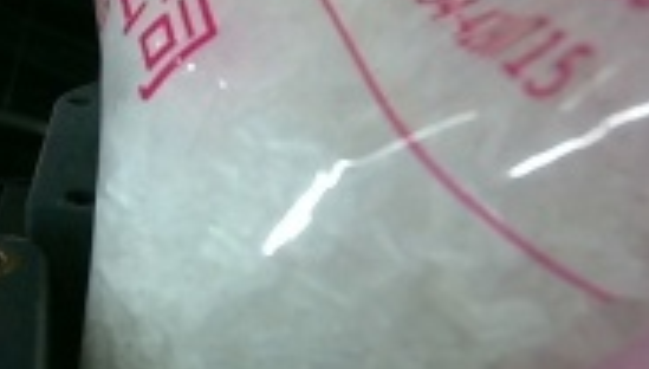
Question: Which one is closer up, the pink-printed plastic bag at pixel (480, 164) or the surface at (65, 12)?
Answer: The pink-printed plastic bag at pixel (480, 164)

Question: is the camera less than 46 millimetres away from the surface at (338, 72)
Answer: No

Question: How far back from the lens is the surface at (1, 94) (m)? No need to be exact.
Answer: 1.63 metres

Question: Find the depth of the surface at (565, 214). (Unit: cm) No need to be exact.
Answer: 7 centimetres

